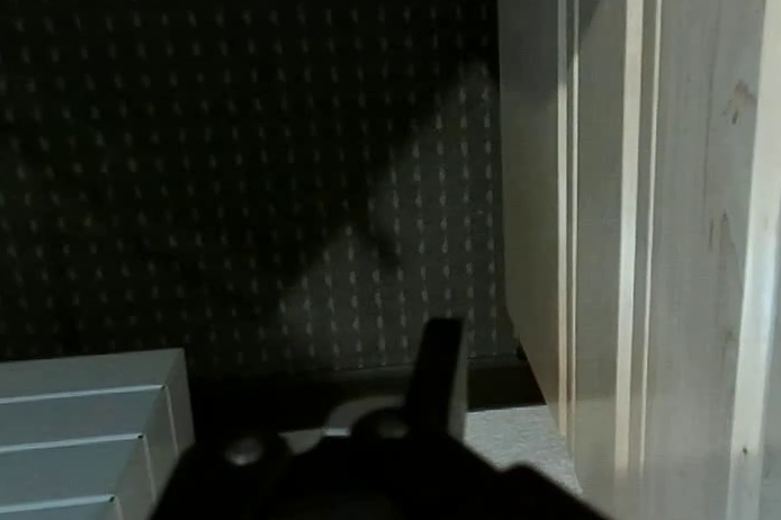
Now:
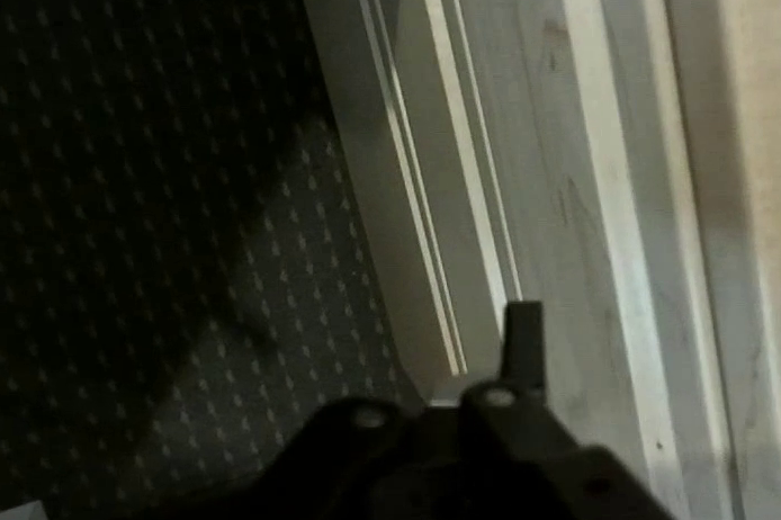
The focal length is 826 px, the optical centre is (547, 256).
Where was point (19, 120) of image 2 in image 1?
[226, 13]
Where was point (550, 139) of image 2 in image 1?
[715, 174]
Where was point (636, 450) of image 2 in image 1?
[724, 449]
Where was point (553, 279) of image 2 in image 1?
[685, 287]
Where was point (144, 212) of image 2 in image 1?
[312, 116]
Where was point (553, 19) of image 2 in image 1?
[746, 82]
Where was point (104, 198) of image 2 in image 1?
[281, 96]
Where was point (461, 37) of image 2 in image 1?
[653, 58]
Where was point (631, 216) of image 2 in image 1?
[772, 262]
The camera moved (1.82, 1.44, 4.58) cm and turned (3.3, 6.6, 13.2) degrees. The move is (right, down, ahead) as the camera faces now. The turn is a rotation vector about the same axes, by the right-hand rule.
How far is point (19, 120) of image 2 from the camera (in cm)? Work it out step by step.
Match in image 1: (226, 13)
Lens distortion: small
Without the rotation = (226, 13) rotated by (-3.3, -6.6, -13.2) degrees = (72, 145)
Disparity in x = 72 - 19 = 53 px
Pixels from centre = 72 - 547 = -475 px
Depth = (focal length * move right - pixels from centre * move ahead) / disparity = (826 * 1.82 - (-475) * 4.58) / 53 = (1503.32 - (-2175.5)) / 53 = 3678.82 / 53 = 69.4 cm
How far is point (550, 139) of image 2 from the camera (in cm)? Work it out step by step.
Match in image 1: (715, 174)
Lens distortion: small
Without the rotation = (715, 174) rotated by (-3.3, -6.6, -13.2) degrees = (601, 198)
Disparity in y = 198 - 139 = 59 px
Pixels from centre = 198 - 256 = -58 px
Depth = (focal length * move down - pixels from centre * move ahead) / disparity = (826 * 1.44 - (-58) * 4.58) / 59 = (1189.44 - (-265.64)) / 59 = 1455.08 / 59 = 24.7 cm
